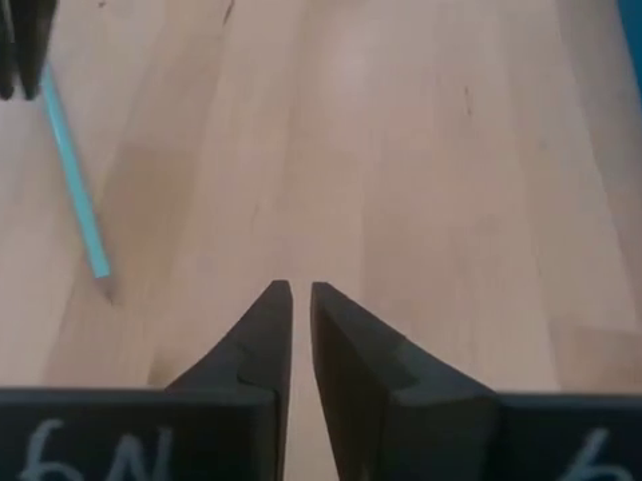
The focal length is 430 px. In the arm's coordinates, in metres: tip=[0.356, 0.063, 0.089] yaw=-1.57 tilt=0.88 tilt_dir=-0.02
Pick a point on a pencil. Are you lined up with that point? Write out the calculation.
Pencil: pixel (75, 174)
Where the gripper would land if lowered straight down: (276, 385)
Gap right in the picture ~ -0.108 m
Gap up in the picture ~ 0.105 m
Picture right, in the arm's axes = (cos(yaw), sin(yaw)) = (cos(-1.57), sin(-1.57)) = (0.001, -1.000)
Picture up, in the arm's axes = (-sin(yaw), cos(yaw)) = (1.000, 0.001)
Move = gap right * picture right + gap up * picture up = -0.108 * (0.001, -1.000) + 0.105 * (1.000, 0.001) = (0.105, 0.108) m
New position = tip + move = (0.356, 0.063) + (0.105, 0.108) = (0.461, 0.171) m
Distance to move = sqrt(0.105**2 + 0.108**2) = 0.151 m
Lined up (within 0.02 m)? 0.151 >= 0.02, so no
